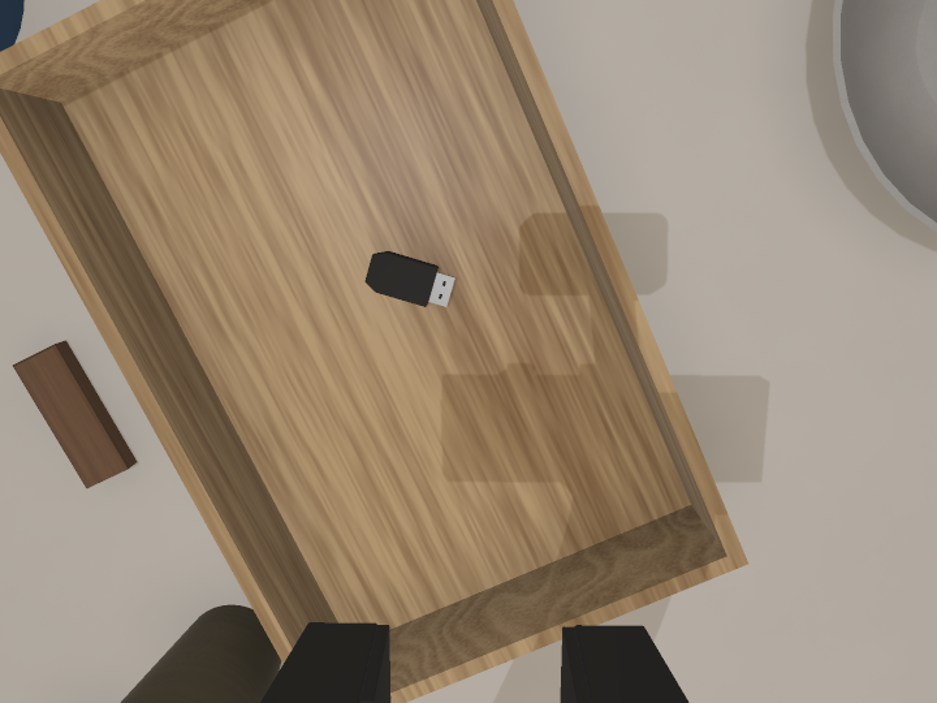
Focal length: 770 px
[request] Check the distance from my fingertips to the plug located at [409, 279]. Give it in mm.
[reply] Approximately 270 mm.
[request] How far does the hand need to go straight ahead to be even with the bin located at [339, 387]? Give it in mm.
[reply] Approximately 278 mm.
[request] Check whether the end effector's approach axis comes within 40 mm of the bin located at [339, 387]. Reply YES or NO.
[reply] NO.
